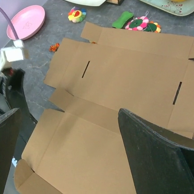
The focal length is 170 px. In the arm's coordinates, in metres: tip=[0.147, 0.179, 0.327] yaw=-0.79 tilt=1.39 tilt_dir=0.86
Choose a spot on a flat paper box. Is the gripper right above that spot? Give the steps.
Flat paper box: pixel (125, 83)
Where the gripper would land: (123, 157)
Offset right in the picture ≈ 0.036 m
Offset up in the picture ≈ 0.190 m
Picture right, in the arm's axes = (cos(yaw), sin(yaw)) = (cos(-0.79), sin(-0.79)) = (0.704, -0.710)
Picture up, in the arm's axes = (-sin(yaw), cos(yaw)) = (0.710, 0.704)
Move = offset right * picture right + offset up * picture up = 0.036 * (0.704, -0.710) + 0.190 * (0.710, 0.704) = (0.160, 0.108) m
Target = tip + move = (0.147, 0.179) + (0.160, 0.108) = (0.307, 0.287) m
Distance to move = sqrt(0.160^2 + 0.108^2) = 0.193 m
Lined up (within 0.02 m)? 0.193 >= 0.02, so no
